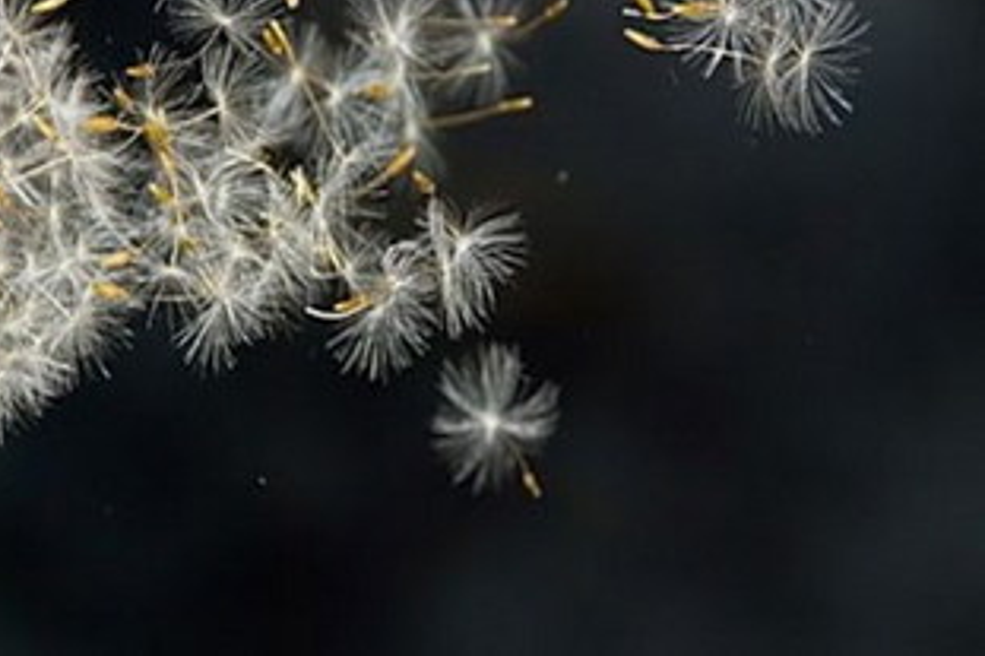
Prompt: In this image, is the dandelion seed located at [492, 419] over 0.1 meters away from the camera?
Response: Yes.

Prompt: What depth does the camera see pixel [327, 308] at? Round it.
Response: 0.28 meters.

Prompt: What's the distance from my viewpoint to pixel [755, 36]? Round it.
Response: 0.28 meters.

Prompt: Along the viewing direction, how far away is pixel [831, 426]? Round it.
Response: 0.29 meters.

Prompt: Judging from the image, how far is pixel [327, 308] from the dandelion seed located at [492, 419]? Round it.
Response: 0.02 meters.

